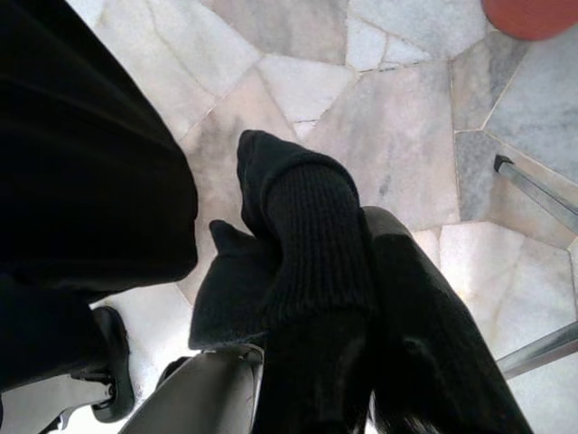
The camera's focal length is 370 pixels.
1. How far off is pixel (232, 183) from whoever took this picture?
68.5 centimeters
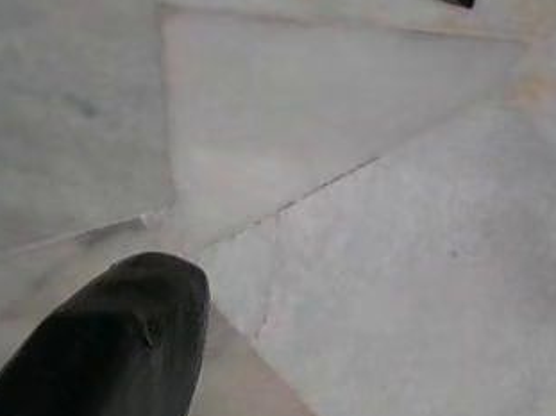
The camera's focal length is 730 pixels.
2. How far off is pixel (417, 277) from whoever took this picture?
63.9 centimeters
